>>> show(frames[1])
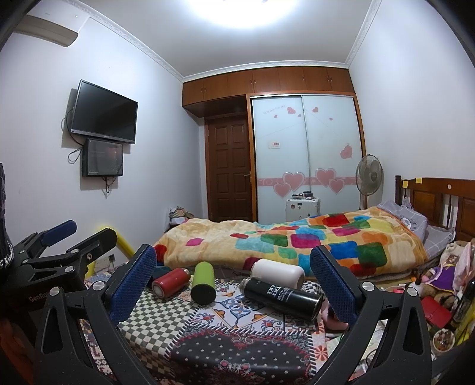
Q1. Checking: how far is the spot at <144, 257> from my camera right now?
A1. 0.10 metres

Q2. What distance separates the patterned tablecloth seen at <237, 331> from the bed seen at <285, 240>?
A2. 0.67 metres

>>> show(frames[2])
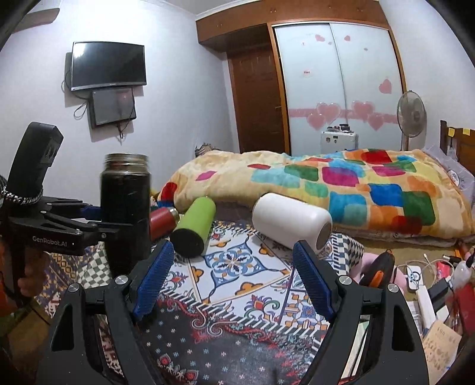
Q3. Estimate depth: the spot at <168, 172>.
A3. 1.80 metres

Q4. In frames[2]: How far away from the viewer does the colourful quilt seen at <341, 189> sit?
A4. 0.59 metres

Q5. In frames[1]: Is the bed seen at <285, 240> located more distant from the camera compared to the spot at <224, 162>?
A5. no

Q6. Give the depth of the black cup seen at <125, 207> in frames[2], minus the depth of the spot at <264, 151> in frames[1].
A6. -2.17 metres

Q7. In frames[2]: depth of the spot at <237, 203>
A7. 0.65 metres

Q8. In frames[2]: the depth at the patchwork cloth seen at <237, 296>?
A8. 0.23 metres

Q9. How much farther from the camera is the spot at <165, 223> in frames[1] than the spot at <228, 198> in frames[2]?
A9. 1.50 metres

